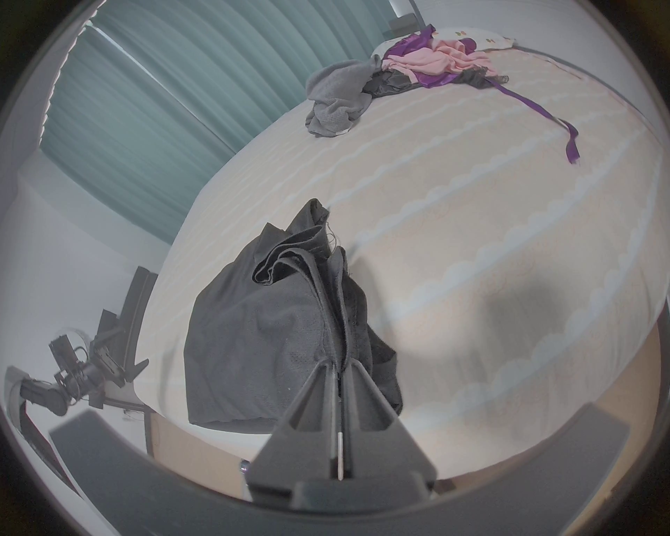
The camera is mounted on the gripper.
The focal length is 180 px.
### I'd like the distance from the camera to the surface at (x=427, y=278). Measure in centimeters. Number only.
13

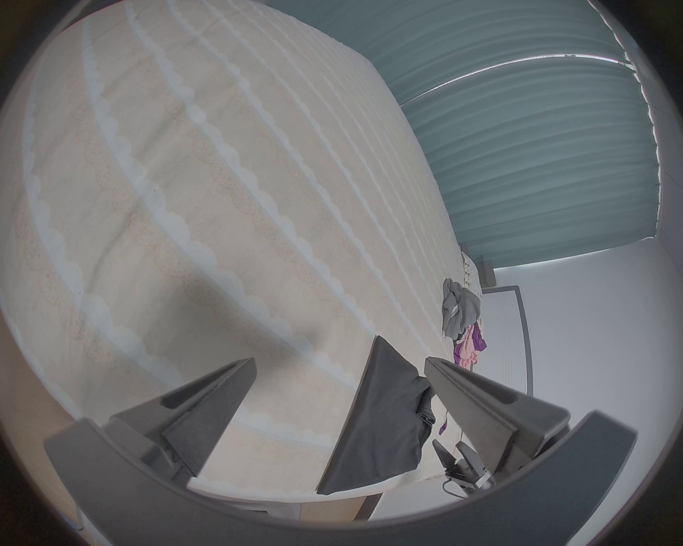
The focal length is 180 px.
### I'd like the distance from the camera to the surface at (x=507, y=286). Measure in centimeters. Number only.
131

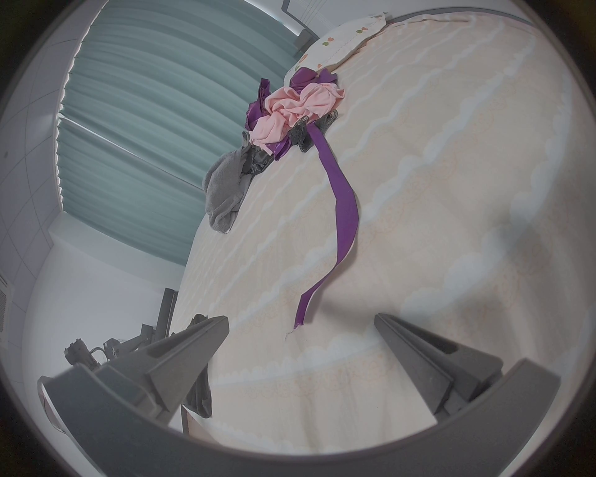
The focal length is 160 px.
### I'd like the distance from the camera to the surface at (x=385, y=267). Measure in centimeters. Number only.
9

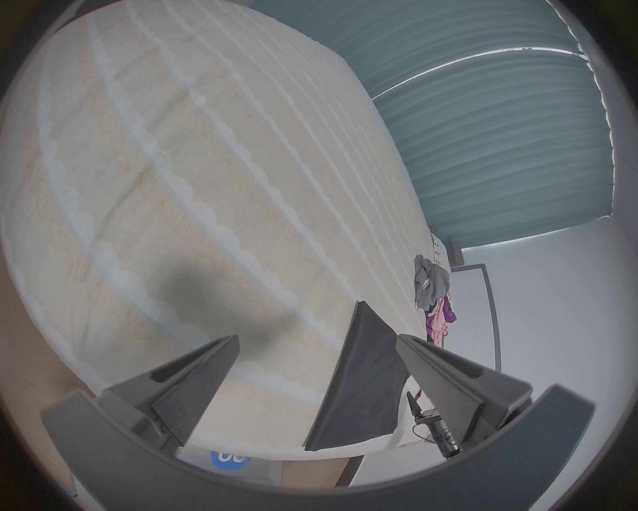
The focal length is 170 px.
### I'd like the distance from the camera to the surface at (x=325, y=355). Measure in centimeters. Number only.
20

